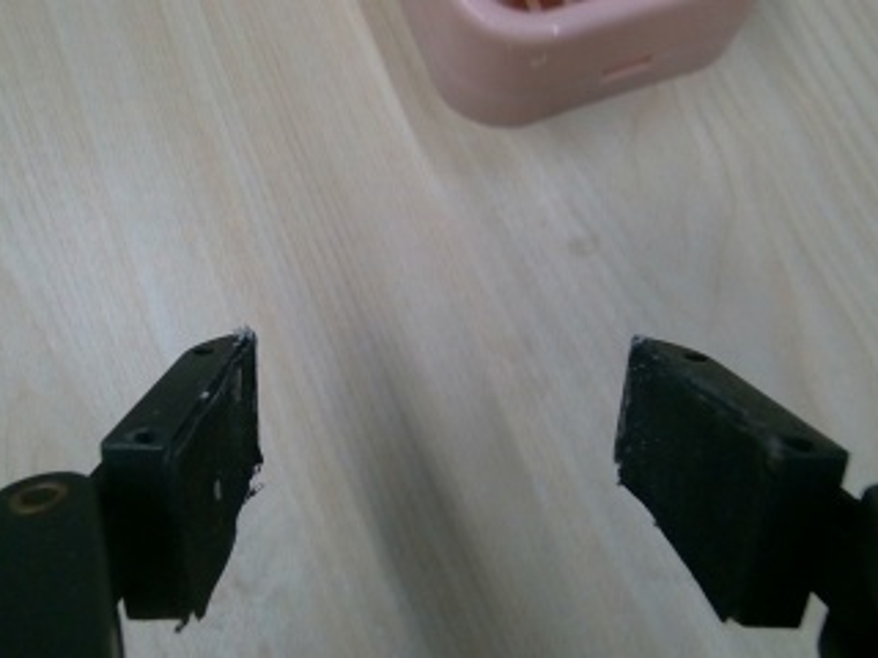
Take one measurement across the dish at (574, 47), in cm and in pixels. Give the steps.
Actual size ≈ 7.7 cm
Edges: (426, 63), (712, 63)
Apparent size = 712 - 426 = 286 px
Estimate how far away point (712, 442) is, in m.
0.075
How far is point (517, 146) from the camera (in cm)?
15.7
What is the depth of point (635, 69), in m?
0.150
